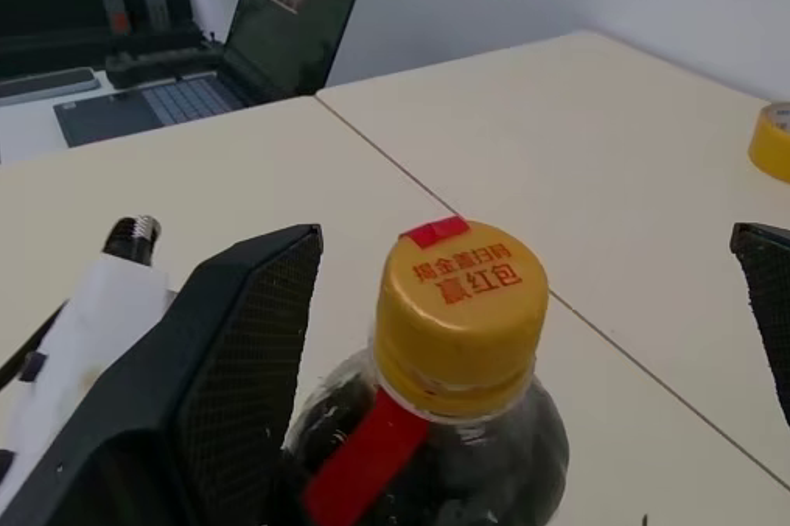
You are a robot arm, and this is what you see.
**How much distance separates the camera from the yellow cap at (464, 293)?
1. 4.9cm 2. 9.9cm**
2

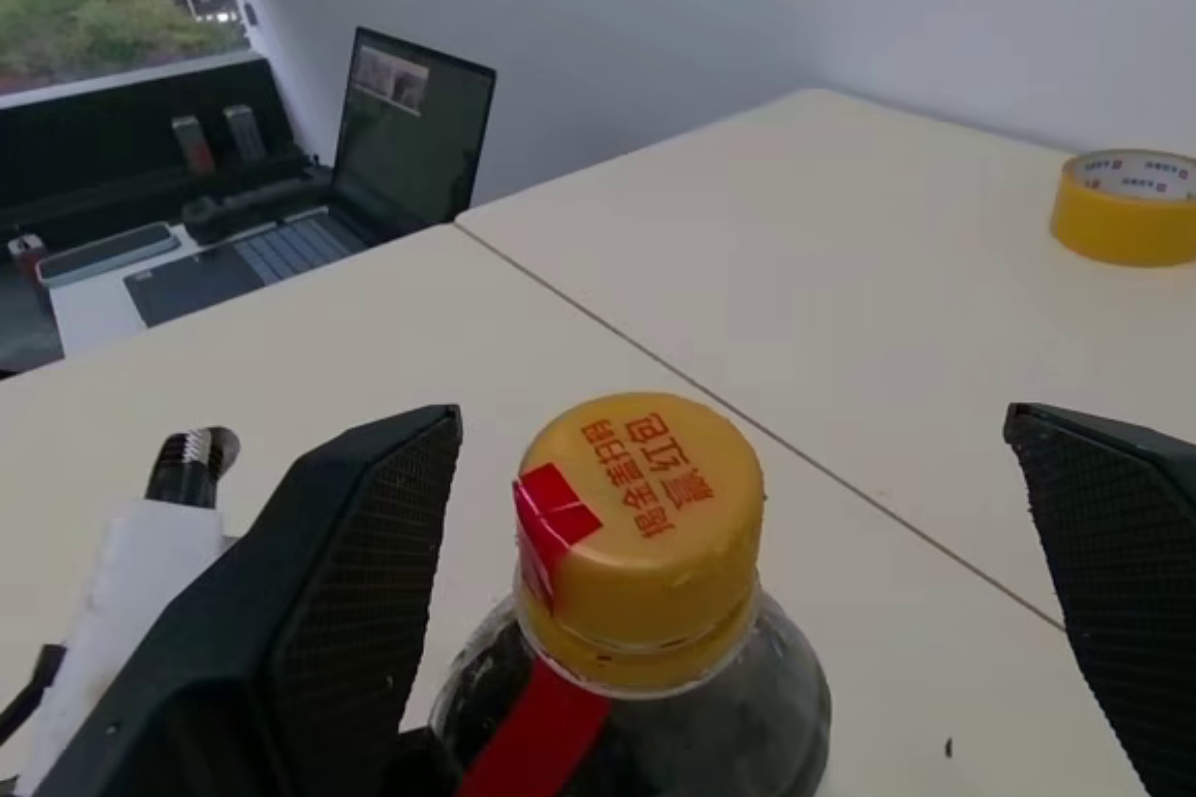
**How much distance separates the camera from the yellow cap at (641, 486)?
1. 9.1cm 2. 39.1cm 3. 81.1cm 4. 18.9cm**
1

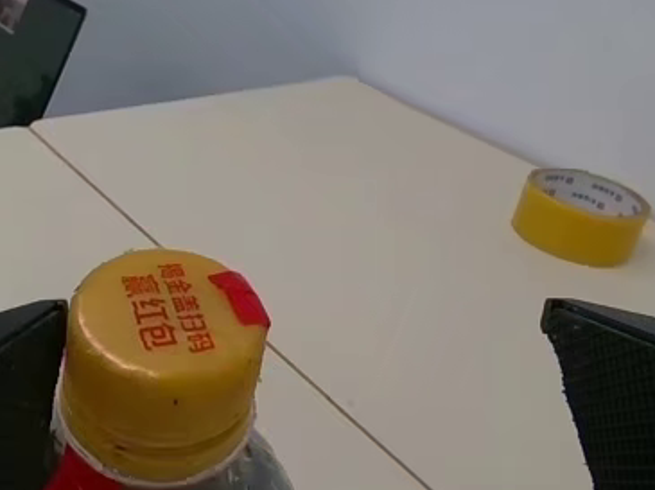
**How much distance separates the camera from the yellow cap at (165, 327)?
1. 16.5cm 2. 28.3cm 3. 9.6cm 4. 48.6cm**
3

